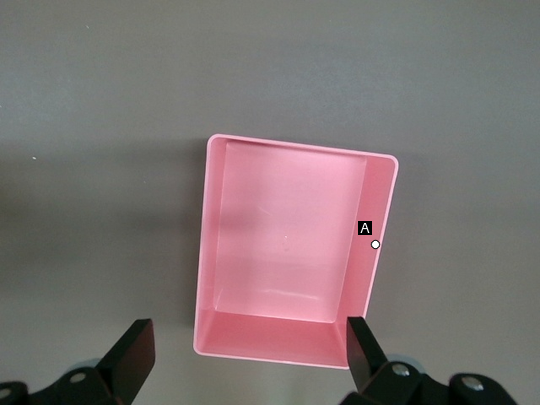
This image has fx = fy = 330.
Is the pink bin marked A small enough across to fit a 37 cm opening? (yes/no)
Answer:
Yes
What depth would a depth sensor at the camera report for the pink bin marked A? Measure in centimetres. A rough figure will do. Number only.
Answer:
44
